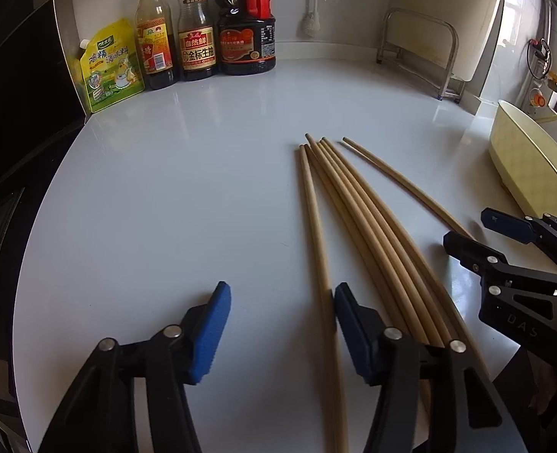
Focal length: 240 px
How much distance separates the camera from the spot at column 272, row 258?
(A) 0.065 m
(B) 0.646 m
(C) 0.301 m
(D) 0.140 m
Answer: (D)
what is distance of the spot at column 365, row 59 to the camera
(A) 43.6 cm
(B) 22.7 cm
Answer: (A)
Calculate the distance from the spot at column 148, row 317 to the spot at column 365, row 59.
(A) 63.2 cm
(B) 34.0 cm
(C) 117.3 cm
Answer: (A)
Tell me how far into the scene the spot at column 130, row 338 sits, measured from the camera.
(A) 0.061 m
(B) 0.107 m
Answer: (B)
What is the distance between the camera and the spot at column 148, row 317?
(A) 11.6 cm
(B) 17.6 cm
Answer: (A)
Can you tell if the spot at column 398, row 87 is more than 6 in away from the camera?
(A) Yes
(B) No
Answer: (A)
